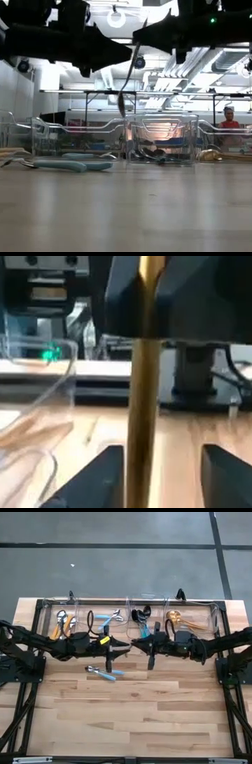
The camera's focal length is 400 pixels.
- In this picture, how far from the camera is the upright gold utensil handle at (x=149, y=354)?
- 106 mm
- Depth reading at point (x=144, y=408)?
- 109 mm
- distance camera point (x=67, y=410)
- 568 mm
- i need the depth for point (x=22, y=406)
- 591 mm
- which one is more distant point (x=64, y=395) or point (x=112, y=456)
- point (x=64, y=395)
